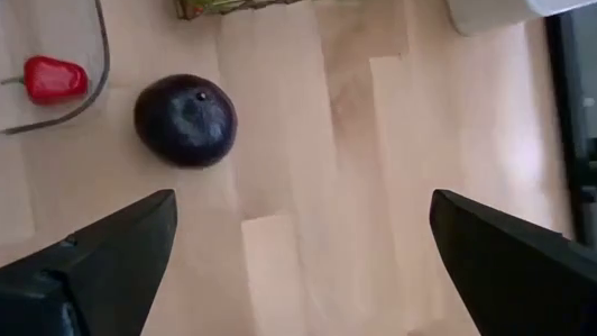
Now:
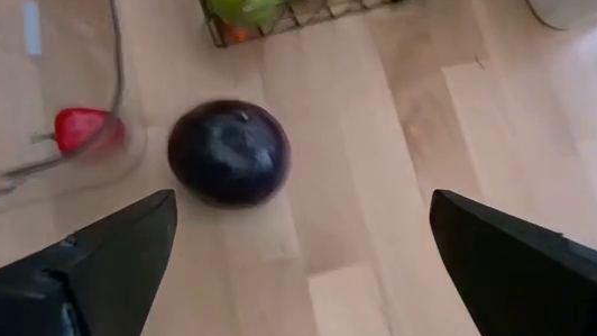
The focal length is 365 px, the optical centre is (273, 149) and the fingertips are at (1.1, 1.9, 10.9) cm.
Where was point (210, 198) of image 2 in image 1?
[170, 161]
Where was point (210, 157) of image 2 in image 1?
[172, 128]
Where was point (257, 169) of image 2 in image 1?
[210, 141]
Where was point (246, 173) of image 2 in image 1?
[201, 144]
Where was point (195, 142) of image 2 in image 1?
[160, 111]
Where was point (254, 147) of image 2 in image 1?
[209, 123]
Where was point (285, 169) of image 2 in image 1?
[232, 139]
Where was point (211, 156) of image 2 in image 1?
[173, 127]
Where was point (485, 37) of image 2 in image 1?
[408, 34]
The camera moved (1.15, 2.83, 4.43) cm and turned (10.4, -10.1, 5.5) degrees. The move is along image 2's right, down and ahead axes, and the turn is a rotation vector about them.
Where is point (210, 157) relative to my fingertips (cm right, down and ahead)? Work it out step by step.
In image 1: (172, 128)
Lens distortion: small
Corrected for the turn = (172, 128) rotated by (-10.4, 10.1, -5.5) degrees = (240, 201)
Parallax in y = 201 - 157 = 44 px
Pixels from centre = 201 - 149 = 52 px
Depth = (focal length * move down - pixels from centre * move ahead) / parallax = (365 * 2.83 - 52 * 4.43) / 44 = (1032.95 - 230.36) / 44 = 802.59 / 44 = 18.2 cm
Right of the camera = (x - centre x) * depth / focal length = (210 - 273) * 18.2 / 365 = -3.1 cm
Down from the camera = (y - centre y) * depth / focal length = (157 - 149) * 18.2 / 365 = 0.4 cm
From the fingertips = (right, down, depth) - fingertips = (-3.1, 0.4, 18.2) - (1.1, 1.9, 10.9) = (-4.2, -1.5, 7.3) cm
Would closing now pinch that exact spot? no
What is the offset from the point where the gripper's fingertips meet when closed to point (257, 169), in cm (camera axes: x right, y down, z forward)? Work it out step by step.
In image 1: (210, 141)
Lens distortion: small
Corrected for the turn = (210, 141) rotated by (-10.4, 10.1, -5.5) degrees = (277, 210)
Parallax in y = 210 - 169 = 41 px
Pixels from centre = 210 - 149 = 61 px
Depth = (focal length * move down - pixels from centre * move ahead) / parallax = (365 * 2.83 - 61 * 4.43) / 41 = (1032.95 - 270.23) / 41 = 762.72 / 41 = 18.6 cm
Right of the camera = (x - centre x) * depth / focal length = (257 - 273) * 18.6 / 365 = -0.8 cm
Down from the camera = (y - centre y) * depth / focal length = (169 - 149) * 18.6 / 365 = 1.0 cm
From the fingertips = (right, down, depth) - fingertips = (-0.8, 1.0, 18.6) - (1.1, 1.9, 10.9) = (-1.9, -0.9, 7.7) cm
Would closing now pinch that exact spot? no
